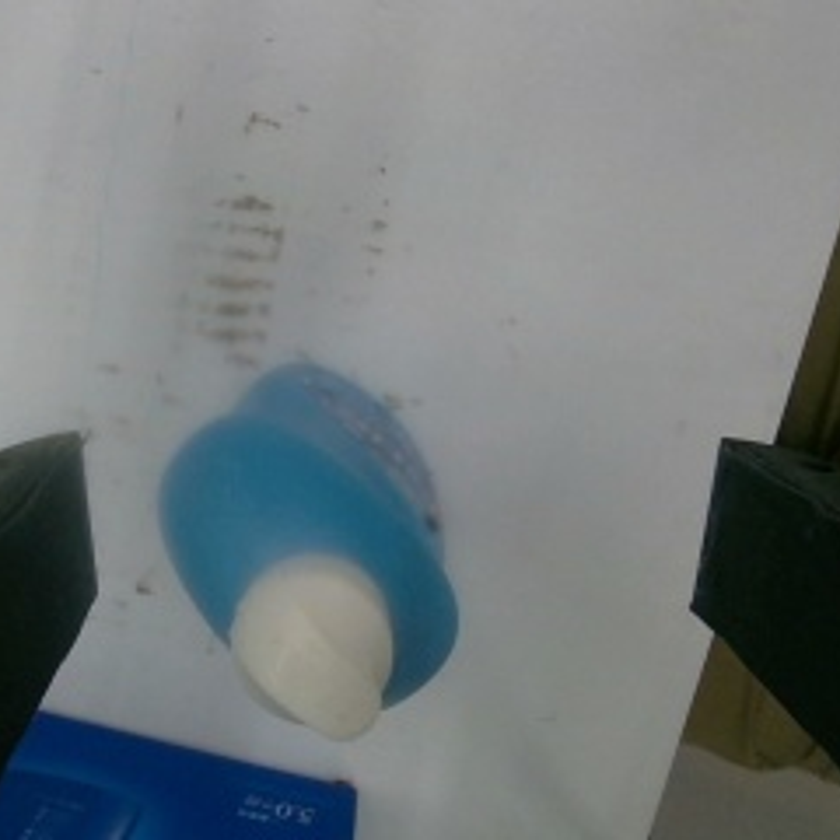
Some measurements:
Would you mind estimating how wide the white cap at column 309, row 631 is (cm)? Digits only.
3.3
How far is the white cap at column 309, row 631 from me, looking through this camera (cm)? Digits only.
14.6
What is the true 3D distance from the bottle at column 295, row 498 to the white cap at column 309, row 631 (cm)? Digits only.
3.7
